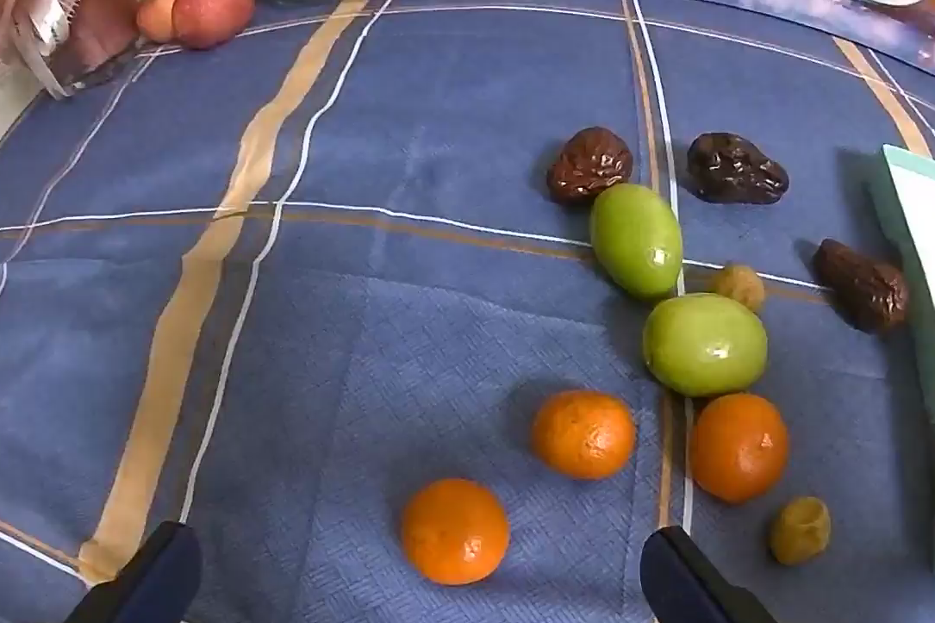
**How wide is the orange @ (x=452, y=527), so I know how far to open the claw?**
3.5 centimeters

